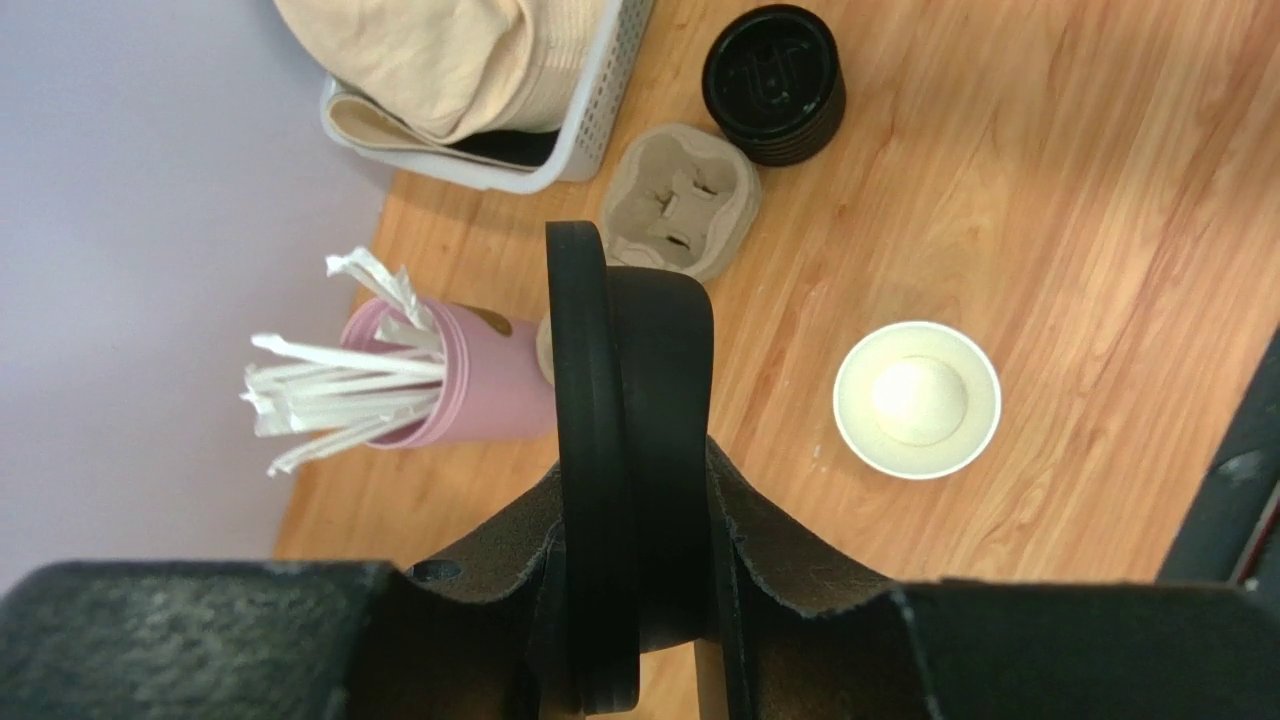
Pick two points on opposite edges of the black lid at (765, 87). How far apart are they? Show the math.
Real span ~ 8.9 cm
Endpoints: (704, 99), (841, 73)
Span in the image = sqrt((841 - 704)**2 + (99 - 73)**2) = 139 px
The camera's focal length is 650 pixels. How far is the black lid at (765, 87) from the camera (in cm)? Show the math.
Distance from the camera = focal length * real span / span in the image = 650 * 8.9 / 139 = 41.6 cm
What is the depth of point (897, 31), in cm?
46.5
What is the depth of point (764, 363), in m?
0.493
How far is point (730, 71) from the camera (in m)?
0.444
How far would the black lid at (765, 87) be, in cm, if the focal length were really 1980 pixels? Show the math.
Distance from the camera = focal length * real span / span in the image = 1980 * 8.9 / 139 = 126.8 cm
